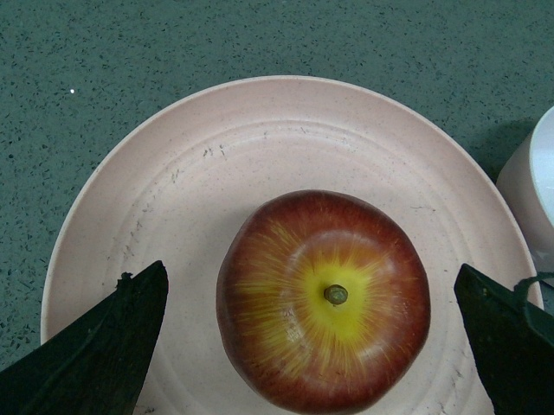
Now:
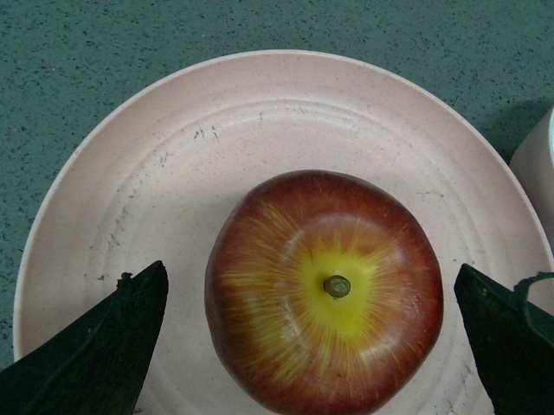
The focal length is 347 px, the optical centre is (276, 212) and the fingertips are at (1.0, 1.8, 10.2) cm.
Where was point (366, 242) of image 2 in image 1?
[361, 255]
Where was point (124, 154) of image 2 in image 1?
[138, 171]
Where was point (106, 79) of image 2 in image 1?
[121, 100]
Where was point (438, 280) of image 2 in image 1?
[425, 289]
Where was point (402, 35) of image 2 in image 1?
[397, 58]
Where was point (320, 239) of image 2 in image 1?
[321, 253]
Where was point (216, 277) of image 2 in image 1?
[229, 286]
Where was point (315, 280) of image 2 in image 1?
[317, 289]
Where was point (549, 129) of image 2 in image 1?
[530, 148]
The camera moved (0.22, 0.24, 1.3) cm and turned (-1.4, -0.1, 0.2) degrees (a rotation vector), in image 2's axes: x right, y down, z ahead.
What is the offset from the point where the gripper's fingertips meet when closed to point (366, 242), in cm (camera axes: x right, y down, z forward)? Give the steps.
Match in image 1: (361, 255)
Lens distortion: small
Without the rotation = (361, 255) rotated by (1.4, 0.1, -0.2) degrees = (362, 246)
Parallax in x = 362 - 366 = -4 px, too small to triangulate
Estimated depth ≈ 9.5 cm
Right of the camera = (x - centre x) · depth / focal length = (366 - 276) · 9.5 / 347 = 2.5 cm
Down from the camera = (y - centre y) · depth / focal length = (242 - 212) · 9.5 / 347 = 0.8 cm
From the fingertips = (right, down, depth) - fingertips = (2.5, 0.8, 9.5) - (1.0, 1.8, 10.2) = (1.5, -1.0, -0.7) cm
Between the fingers? maybe
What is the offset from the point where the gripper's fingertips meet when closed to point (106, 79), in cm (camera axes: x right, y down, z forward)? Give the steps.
Match in image 1: (121, 100)
Lens distortion: small
Without the rotation = (121, 100) rotated by (1.4, 0.1, -0.2) degrees = (120, 91)
Parallax in x = 120 - 106 = 14 px
Pixels from centre = 120 - 276 = -156 px
Depth = (focal length · move right - pixels from centre · move ahead) / parallax = (347 · 0.22 - (-156) · 1.3) / 14 = (76.34 - (-202.8)) / 14 = 279.14 / 14 = 19.9 cm
Right of the camera = (x - centre x) · depth / focal length = (106 - 276) · 19.9 / 347 = -9.7 cm
Down from the camera = (y - centre y) · depth / focal length = (79 - 212) · 19.9 / 347 = -7.6 cm
From the fingertips = (right, down, depth) - fingertips = (-9.7, -7.6, 19.9) - (1.0, 1.8, 10.2) = (-10.7, -9.4, 9.7) cm
Between the fingers? no
